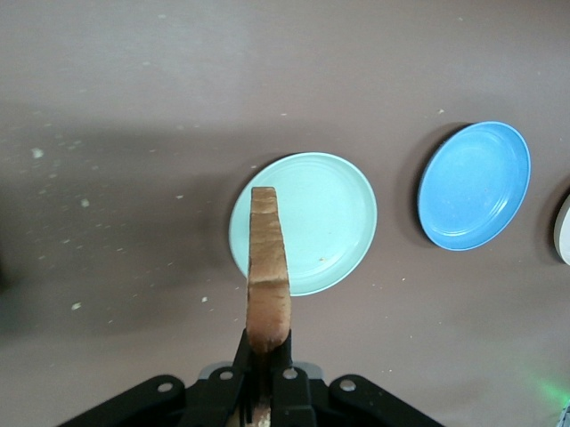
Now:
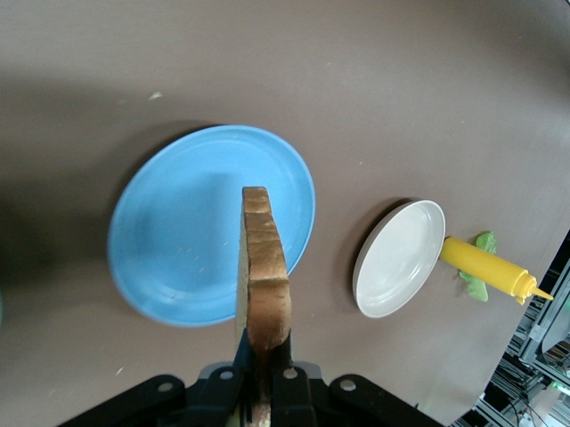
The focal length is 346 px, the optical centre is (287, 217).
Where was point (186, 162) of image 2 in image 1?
[458, 145]
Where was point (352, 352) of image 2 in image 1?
[553, 303]
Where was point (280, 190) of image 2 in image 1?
[506, 161]
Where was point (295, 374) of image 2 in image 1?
on the gripper
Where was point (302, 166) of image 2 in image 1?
[525, 143]
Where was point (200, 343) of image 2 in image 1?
[447, 270]
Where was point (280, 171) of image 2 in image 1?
[507, 147]
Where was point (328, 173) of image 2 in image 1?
[538, 147]
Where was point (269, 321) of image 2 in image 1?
moved
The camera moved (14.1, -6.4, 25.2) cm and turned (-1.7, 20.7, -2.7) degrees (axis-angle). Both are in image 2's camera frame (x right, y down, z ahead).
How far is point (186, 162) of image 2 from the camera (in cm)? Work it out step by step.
Same point in image 1: (458, 145)
Lens distortion: small
Corrected for the turn = (458, 145) rotated by (1.7, -20.7, 2.7) degrees = (325, 147)
Parallax in x = 325 - 186 = 139 px
Pixels from centre = 325 - 287 = 38 px
Depth = (focal length * move right - pixels from centre * move ahead) / parallax = (346 * 14.1 - 38 * 25.2) / 139 = (4878.6 - 957.6) / 139 = 3921 / 139 = 28.2 cm
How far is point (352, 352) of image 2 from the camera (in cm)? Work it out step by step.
Same point in image 1: (553, 303)
Lens distortion: small
Corrected for the turn = (553, 303) rotated by (1.7, -20.7, 2.7) degrees = (388, 286)
Parallax in y = 286 - 352 = -66 px
Pixels from centre = 286 - 217 = 69 px
Depth = (focal length * move down - pixels from centre * move ahead) / parallax = (346 * (-6.4) - 69 * 25.2) / (-66) = (-2214.4 - 1738.8) / (-66) = -3953.2 / (-66) = 59.9 cm
